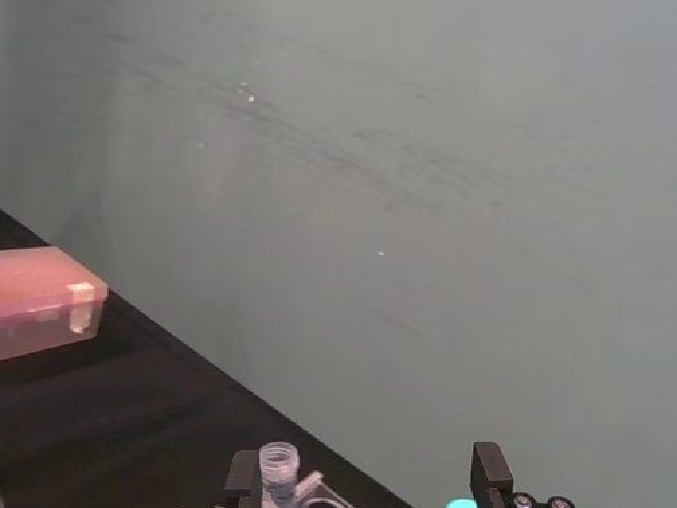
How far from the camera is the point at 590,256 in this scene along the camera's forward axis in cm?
64.0

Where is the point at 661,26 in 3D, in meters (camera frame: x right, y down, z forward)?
(0.351, -0.247, 0.578)

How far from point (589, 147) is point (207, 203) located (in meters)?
0.610

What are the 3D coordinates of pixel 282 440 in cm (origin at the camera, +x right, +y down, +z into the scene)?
(-4.6, 15.5, 43.2)

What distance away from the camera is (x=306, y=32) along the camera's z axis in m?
0.803

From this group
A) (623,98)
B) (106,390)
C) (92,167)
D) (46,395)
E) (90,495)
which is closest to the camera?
(90,495)

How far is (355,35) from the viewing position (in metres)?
0.765

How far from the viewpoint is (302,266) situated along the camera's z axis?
0.857 metres

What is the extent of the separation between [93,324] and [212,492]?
195mm

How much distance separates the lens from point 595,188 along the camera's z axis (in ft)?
2.063

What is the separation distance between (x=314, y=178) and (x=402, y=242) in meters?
0.173

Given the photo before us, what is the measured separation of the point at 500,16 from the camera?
664 millimetres

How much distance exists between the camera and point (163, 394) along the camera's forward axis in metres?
0.436

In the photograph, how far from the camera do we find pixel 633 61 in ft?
1.955

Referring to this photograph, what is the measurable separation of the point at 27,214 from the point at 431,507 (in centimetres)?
106.1

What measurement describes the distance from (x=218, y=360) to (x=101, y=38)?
64.2 centimetres

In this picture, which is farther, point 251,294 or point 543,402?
point 251,294

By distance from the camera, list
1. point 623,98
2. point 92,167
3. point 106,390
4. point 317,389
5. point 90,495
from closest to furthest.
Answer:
point 90,495 → point 106,390 → point 623,98 → point 317,389 → point 92,167

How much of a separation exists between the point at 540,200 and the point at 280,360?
0.497m

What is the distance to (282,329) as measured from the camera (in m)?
0.893

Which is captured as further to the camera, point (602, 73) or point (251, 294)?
point (251, 294)

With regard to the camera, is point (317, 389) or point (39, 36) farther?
point (39, 36)

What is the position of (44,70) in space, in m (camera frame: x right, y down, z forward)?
(-0.601, -0.375, 1.099)
